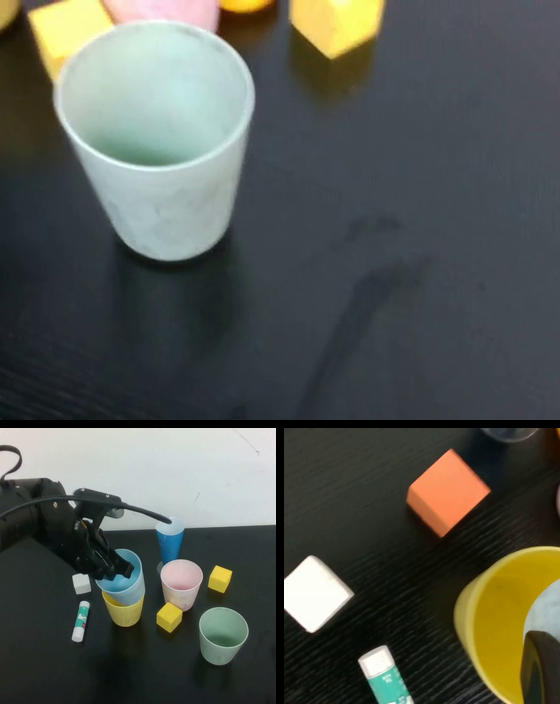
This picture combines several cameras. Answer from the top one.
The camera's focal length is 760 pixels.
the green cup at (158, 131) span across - 0.08 m
